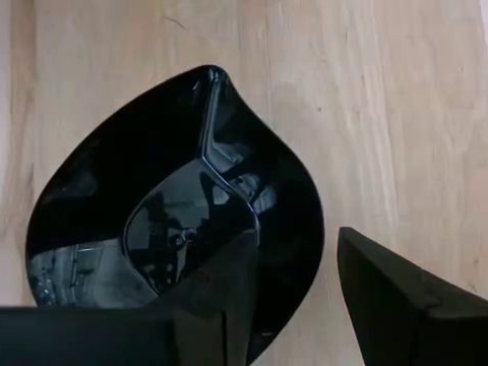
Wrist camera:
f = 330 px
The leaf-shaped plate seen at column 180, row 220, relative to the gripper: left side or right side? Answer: left
